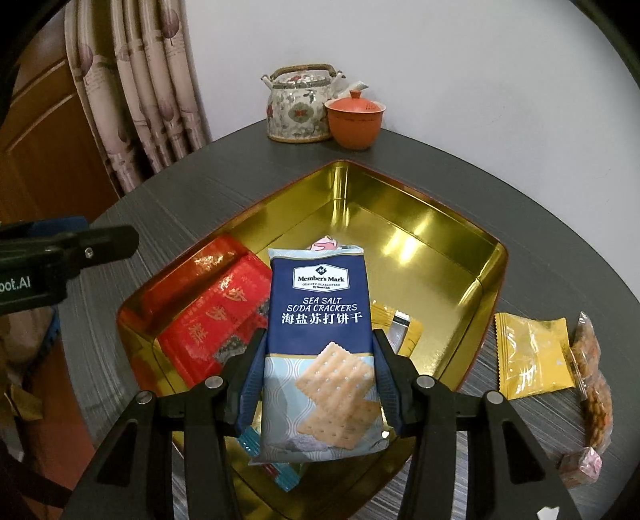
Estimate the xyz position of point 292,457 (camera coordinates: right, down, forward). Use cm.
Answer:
(-1.1, 7.5, 8.0)

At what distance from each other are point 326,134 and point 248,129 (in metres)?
0.176

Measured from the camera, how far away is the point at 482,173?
311 millimetres

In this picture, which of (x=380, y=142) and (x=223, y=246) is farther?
(x=380, y=142)

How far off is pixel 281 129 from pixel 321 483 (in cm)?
43.0

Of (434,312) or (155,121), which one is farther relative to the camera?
(155,121)

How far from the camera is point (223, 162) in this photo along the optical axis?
1.092ft

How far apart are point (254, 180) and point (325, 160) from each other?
10.3 centimetres

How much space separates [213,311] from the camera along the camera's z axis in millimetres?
165

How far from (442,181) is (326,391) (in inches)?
12.11

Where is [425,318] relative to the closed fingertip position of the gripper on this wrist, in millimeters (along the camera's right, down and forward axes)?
(78, -3, 42)

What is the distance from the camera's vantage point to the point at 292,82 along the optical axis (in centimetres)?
29.4

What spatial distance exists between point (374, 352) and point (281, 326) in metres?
0.045

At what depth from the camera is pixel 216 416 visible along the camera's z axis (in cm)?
6.3

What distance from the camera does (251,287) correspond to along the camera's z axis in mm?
175

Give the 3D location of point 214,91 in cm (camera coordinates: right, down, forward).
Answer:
(-35.3, -61.6, 61.3)

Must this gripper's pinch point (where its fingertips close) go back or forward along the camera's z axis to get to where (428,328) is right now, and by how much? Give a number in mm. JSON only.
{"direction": "forward", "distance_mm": 37}

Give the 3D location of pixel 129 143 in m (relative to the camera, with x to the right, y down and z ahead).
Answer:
(-0.677, -0.466, 0.601)

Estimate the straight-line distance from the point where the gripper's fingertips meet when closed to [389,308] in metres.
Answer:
0.066

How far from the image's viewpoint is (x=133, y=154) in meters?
0.636

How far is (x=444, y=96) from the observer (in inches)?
11.06

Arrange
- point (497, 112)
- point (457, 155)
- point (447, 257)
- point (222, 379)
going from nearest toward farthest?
point (222, 379)
point (447, 257)
point (497, 112)
point (457, 155)

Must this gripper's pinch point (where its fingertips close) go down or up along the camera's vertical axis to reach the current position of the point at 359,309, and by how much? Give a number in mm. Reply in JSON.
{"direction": "up", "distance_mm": 19}

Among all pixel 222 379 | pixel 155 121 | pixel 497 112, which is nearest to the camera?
pixel 222 379

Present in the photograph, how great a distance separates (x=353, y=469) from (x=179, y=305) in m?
0.167

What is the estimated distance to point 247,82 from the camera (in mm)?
512

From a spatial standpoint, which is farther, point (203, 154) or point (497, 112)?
point (203, 154)
